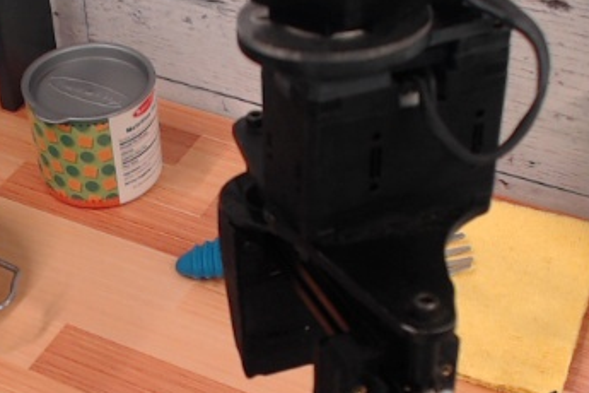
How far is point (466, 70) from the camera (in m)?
0.22
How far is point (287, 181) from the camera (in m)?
0.23
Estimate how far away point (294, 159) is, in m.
0.23
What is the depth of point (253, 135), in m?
0.27
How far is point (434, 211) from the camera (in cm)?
23.2
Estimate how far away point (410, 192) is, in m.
0.23
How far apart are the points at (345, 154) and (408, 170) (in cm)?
1.7
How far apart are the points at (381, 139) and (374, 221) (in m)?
0.02
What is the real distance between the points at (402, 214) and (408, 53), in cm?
4.0
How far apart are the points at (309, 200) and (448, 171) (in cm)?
3.2
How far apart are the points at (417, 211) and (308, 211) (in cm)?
2.6
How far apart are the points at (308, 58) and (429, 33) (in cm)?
2.7
